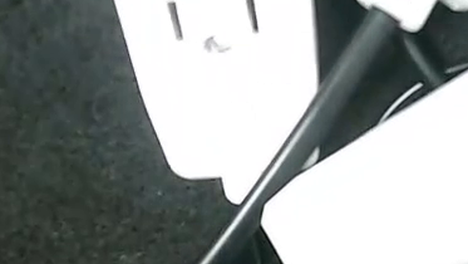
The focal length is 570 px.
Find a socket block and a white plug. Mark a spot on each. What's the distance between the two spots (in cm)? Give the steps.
Socket block: pixel (210, 30), depth ~ 10.3 cm
White plug: pixel (449, 186), depth ~ 9.5 cm
Difference in the image plane ~ 5.0 cm
Depth difference = 10.3 - 9.5 = 0.8 cm
Distance = sqrt(difference in the image plane**2 + depth difference**2) = sqrt(5.0**2 + 0.8**2) = 5.1 cm
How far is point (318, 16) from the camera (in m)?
0.127
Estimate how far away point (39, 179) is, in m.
0.146
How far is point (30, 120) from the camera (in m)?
0.141
